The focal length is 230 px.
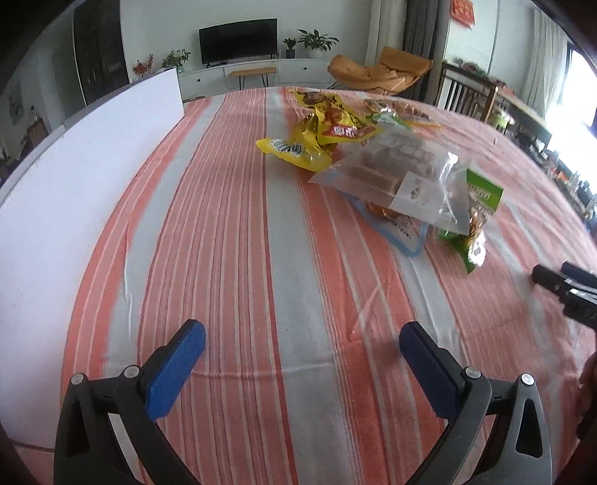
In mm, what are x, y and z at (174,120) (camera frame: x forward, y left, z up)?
(276, 201, 215)

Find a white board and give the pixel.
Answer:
(75,179)

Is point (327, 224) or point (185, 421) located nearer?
point (185, 421)

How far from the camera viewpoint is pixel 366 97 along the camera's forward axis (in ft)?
1.226

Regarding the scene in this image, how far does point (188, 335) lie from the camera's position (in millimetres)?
90

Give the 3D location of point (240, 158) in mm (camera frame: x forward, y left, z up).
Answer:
(207, 60, 97)

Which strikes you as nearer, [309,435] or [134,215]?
[309,435]

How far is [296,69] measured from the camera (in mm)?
1847

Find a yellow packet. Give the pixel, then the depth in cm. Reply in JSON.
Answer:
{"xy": [328, 132], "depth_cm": 19.0}

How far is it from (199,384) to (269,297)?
0.197 feet

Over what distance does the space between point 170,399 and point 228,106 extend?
0.413 m

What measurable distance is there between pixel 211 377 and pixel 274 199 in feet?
0.420

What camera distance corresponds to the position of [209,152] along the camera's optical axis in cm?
21.8

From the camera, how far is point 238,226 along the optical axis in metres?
0.152

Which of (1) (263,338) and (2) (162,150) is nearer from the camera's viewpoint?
(1) (263,338)

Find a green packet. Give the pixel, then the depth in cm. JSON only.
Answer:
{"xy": [475, 220], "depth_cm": 13.1}

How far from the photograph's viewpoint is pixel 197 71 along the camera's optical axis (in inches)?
66.47

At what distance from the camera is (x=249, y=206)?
0.537ft

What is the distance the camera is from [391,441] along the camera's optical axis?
0.249ft

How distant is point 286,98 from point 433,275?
1.233 feet
